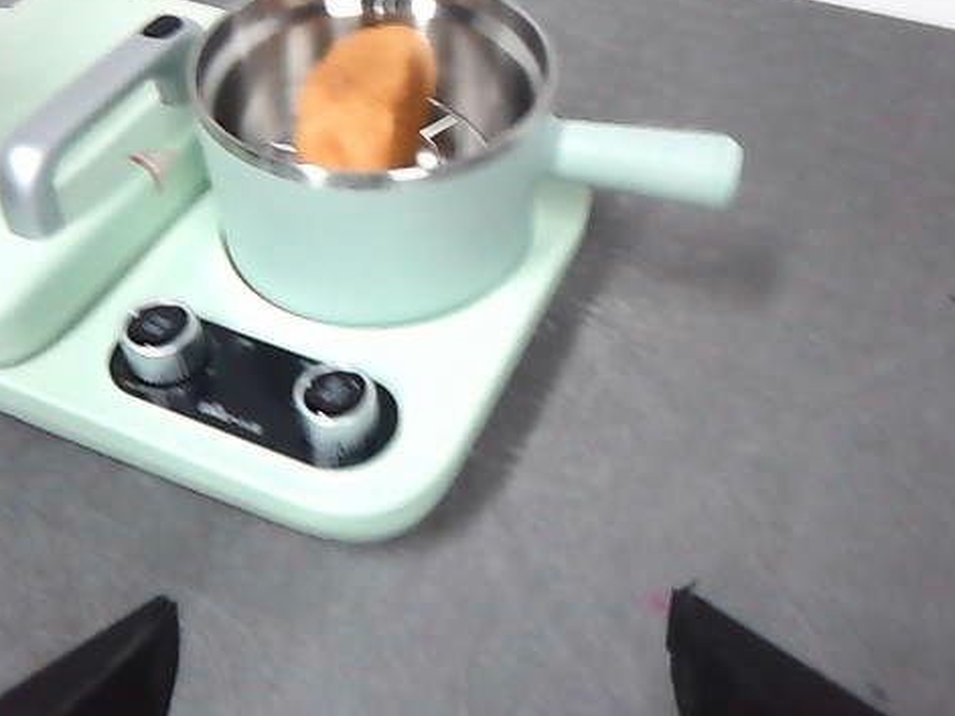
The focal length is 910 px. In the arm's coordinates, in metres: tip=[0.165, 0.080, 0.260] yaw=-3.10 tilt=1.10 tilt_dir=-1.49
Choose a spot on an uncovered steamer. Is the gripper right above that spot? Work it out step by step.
Uncovered steamer: at (376, 226)
Where the gripper would land: below the image
Offset right in the image ~ -0.025 m
Offset up in the image ~ 0.235 m
Image right, in the arm's axes = (cos(yaw), sin(yaw)) = (cos(-3.10), sin(-3.10)) = (-0.999, -0.042)
Image up, in the arm's axes = (-sin(yaw), cos(yaw)) = (0.042, -0.999)
Move = offset right * image right + offset up * image up = -0.025 * (-0.999, -0.042) + 0.235 * (0.042, -0.999) = (0.035, -0.234) m
Target = tip + move = (0.165, 0.080) + (0.035, -0.234) = (0.200, -0.154) m
Length of the move = sqrt(0.035**2 + (-0.234)**2) = 0.237 m
Lined up (within 0.02 m)? 0.237 >= 0.02, so no
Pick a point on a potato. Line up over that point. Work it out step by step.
Potato: at (363, 102)
Where the gripper would land: below the image
Offset right in the image ~ -0.030 m
Offset up in the image ~ 0.291 m
Image right, in the arm's axes = (cos(yaw), sin(yaw)) = (cos(-3.10), sin(-3.10)) = (-0.999, -0.042)
Image up, in the arm's axes = (-sin(yaw), cos(yaw)) = (0.042, -0.999)
Move = offset right * image right + offset up * image up = -0.030 * (-0.999, -0.042) + 0.291 * (0.042, -0.999) = (0.042, -0.289) m
Target = tip + move = (0.165, 0.080) + (0.042, -0.289) = (0.207, -0.209) m
Length of the move = sqrt(0.042**2 + (-0.289)**2) = 0.292 m
Lined up before the move (within 0.02 m)? 0.292 >= 0.02, so no
